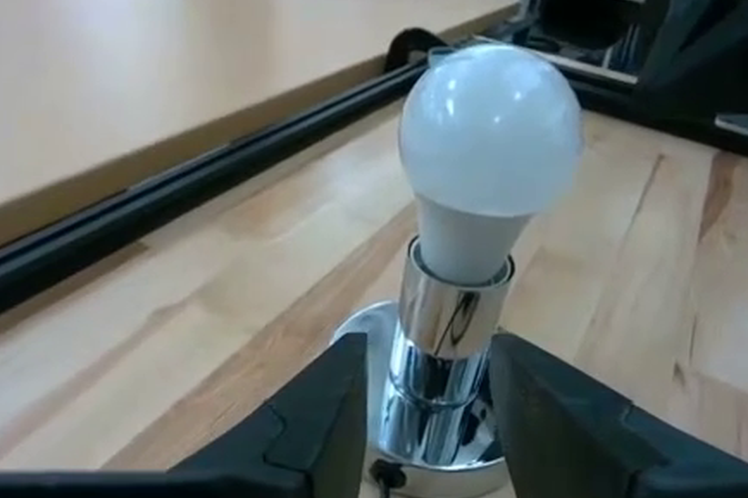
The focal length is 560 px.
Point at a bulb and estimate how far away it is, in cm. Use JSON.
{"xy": [488, 126], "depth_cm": 14.2}
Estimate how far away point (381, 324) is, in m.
0.27
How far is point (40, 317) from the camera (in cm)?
26.4
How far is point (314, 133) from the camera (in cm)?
44.8
